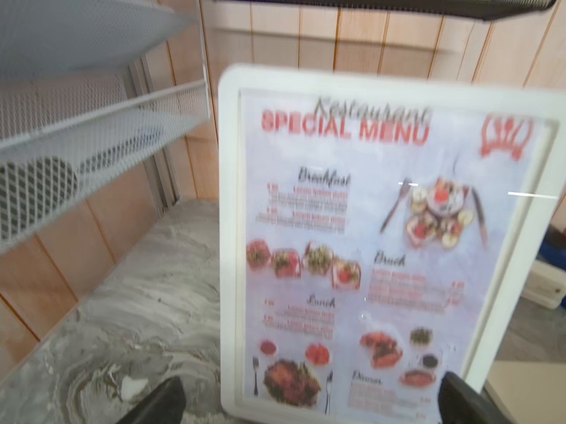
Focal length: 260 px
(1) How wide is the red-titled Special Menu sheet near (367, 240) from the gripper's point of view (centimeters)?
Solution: 13.3 cm
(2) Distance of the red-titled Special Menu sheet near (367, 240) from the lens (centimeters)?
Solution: 14.0 cm
